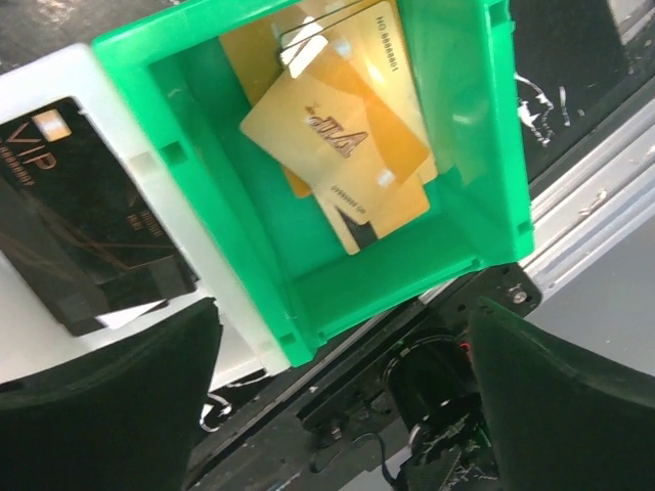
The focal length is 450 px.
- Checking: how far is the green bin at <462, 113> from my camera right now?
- 19.7 cm.
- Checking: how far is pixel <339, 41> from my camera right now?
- 20.4 cm.
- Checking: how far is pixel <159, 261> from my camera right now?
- 23.2 cm.
